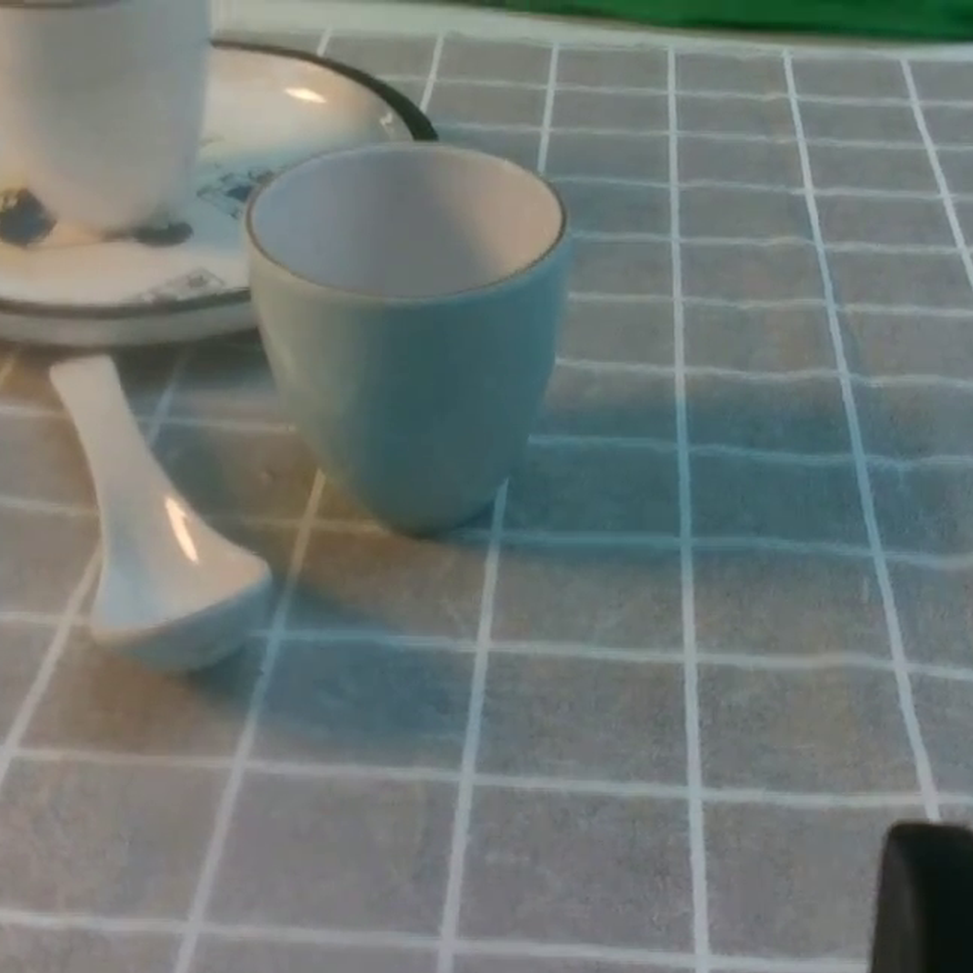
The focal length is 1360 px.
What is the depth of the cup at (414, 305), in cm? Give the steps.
Actual size ≈ 9.5 cm
Edge pixels: (397, 143), (439, 530)
Size in pixels = √((439 − 397)² + (530 − 143)²) = 389 px
Distance from the camera = focal length × actual size / size in pixels = 1360 × 9.5 / 389 = 33.2 cm
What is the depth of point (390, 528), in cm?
34.8
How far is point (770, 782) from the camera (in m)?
0.293
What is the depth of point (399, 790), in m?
0.287
